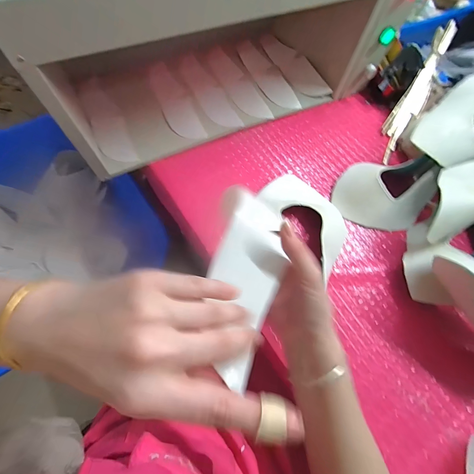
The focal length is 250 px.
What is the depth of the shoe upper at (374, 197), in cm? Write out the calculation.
Edge pixels: (331, 195), (437, 190)
Real size ≈ 20.4 cm
Size in the image = √((437 − 331)² + (195 − 190)²) = 106 px
Depth = focal length × real size / size in the image = 250 × 20.4 / 106 = 48.1 cm
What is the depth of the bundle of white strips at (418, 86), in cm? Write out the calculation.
Edge pixels: (456, 28), (382, 158)
Real size ≈ 34.8 cm
Size in the image = √((456 − 382)² + (158 − 28)²) = 150 px
Depth = focal length × real size / size in the image = 250 × 34.8 / 150 = 58.0 cm
